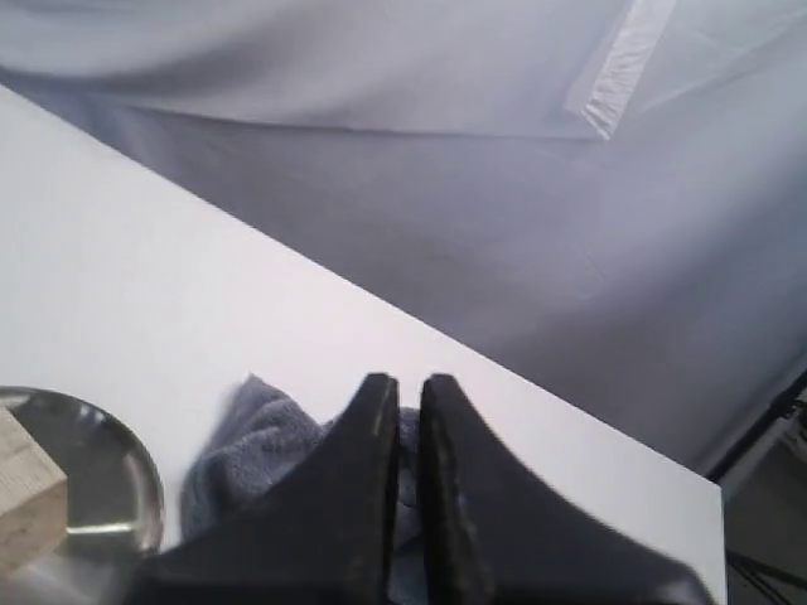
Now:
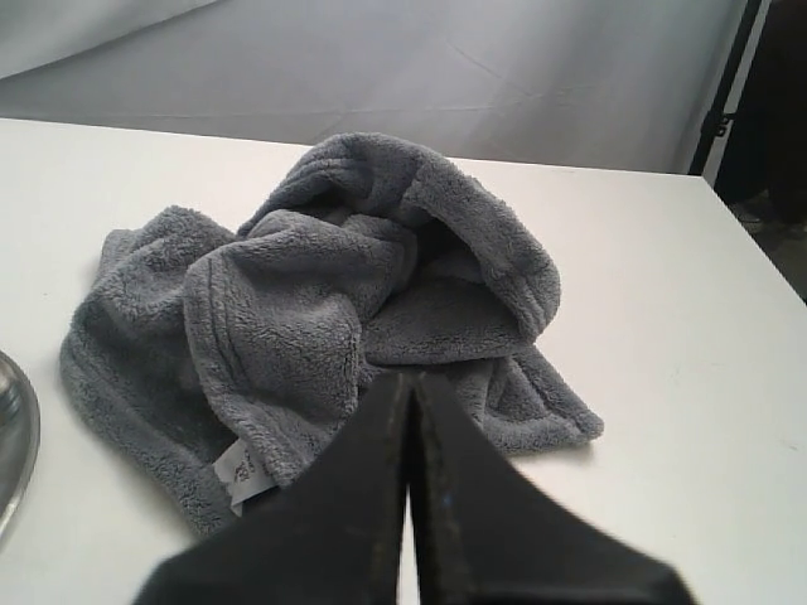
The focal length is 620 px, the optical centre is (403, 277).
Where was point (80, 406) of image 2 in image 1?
[185, 530]
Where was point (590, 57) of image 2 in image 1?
[694, 300]
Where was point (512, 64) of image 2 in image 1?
[622, 277]
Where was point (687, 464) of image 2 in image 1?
out of view
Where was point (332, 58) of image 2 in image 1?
[474, 211]
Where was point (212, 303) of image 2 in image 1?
hidden
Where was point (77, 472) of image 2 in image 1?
hidden
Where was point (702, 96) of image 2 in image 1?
[785, 372]
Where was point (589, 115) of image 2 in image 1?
[675, 343]
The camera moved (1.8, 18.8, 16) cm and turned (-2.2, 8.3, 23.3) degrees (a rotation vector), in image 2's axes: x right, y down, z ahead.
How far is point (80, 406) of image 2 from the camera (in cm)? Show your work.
Same point in image 1: (185, 530)
Lens distortion: small
Without the rotation = (185, 530) rotated by (2.2, -8.3, -23.3) degrees = (206, 601)
Disparity in y = 601 - 406 = 195 px
Pixels from centre = 601 - 277 = 324 px
Depth = (focal length · move down - pixels from centre · move ahead) / disparity = (620 · 18.8 - 324 · 16) / 195 = (11656 - 5184) / 195 = 6472 / 195 = 33.2 cm
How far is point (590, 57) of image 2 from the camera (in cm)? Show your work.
Same point in image 1: (694, 300)
Lens distortion: small
Without the rotation = (694, 300) rotated by (2.2, -8.3, -23.3) degrees = (575, 183)
Disparity in y = 183 - 57 = 126 px
Pixels from centre = 183 - 277 = -94 px
Depth = (focal length · move down - pixels from centre · move ahead) / disparity = (620 · 18.8 - (-94) · 16) / 126 = (11656 - (-1504)) / 126 = 13160 / 126 = 104.4 cm
